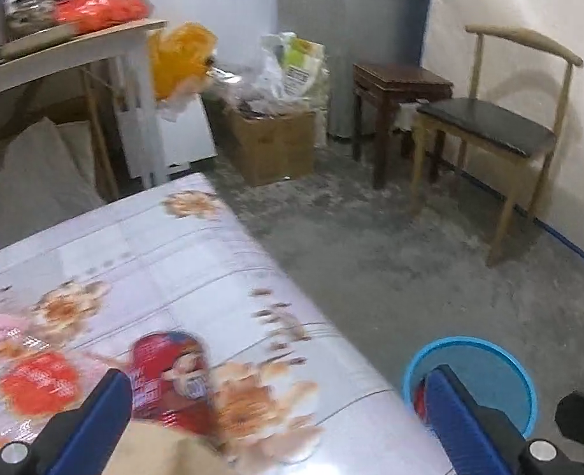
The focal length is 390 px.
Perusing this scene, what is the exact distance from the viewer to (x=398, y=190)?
1529 millimetres

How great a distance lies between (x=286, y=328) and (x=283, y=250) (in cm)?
87.5

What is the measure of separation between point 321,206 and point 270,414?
46.79 inches

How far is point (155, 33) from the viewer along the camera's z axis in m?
1.516

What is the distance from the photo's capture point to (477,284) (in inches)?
42.87

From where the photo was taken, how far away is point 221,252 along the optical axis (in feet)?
1.487

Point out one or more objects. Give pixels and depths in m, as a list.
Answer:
- wooden chair (495, 130): 1.017 m
- desk (163, 270): 0.428 m
- red snack packet (170, 385): 0.236 m

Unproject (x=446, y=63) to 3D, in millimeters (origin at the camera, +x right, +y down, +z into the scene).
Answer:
(698, -795, 1553)

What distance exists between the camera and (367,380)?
1.058 feet

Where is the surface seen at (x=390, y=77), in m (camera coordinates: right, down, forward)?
(0.360, -0.590, 1.327)

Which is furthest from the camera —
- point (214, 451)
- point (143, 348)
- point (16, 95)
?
point (16, 95)

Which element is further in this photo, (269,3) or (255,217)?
(269,3)

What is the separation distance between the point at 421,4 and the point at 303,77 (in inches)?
27.75

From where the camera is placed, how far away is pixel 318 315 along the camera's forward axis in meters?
0.405

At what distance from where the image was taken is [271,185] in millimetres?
1572

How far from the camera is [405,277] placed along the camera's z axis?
1122 mm

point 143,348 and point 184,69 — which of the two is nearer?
point 143,348

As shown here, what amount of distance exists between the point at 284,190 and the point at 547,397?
1.161 meters
